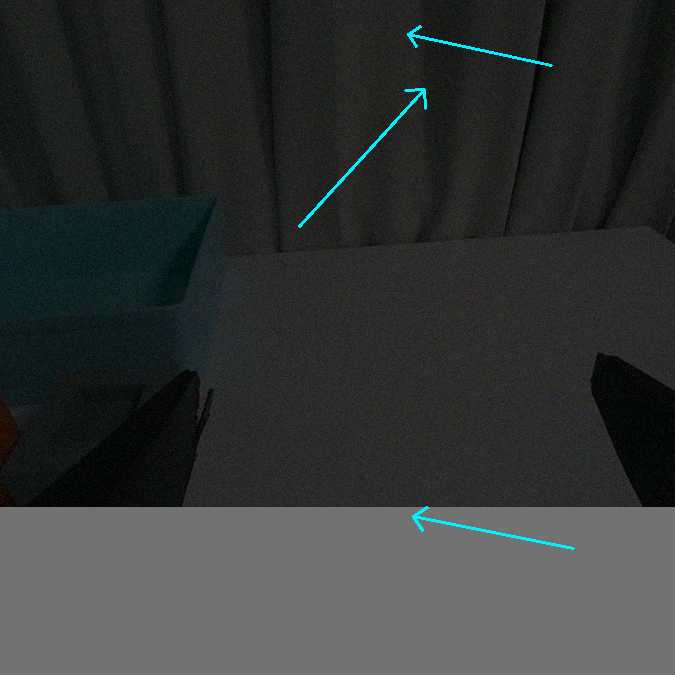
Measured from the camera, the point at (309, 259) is 68.0 centimetres away.
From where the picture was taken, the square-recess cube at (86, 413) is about 35.6 centimetres away.
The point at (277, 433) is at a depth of 42.0 centimetres.
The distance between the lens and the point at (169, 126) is 58.2 centimetres.
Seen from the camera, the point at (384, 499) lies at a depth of 36.4 centimetres.
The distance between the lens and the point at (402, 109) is 61.0 centimetres.
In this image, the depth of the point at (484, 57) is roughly 56.3 centimetres.
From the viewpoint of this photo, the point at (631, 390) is 8.7 centimetres away.
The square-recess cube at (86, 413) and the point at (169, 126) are 35.2 centimetres apart.
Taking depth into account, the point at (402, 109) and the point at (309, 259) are 23.3 centimetres apart.
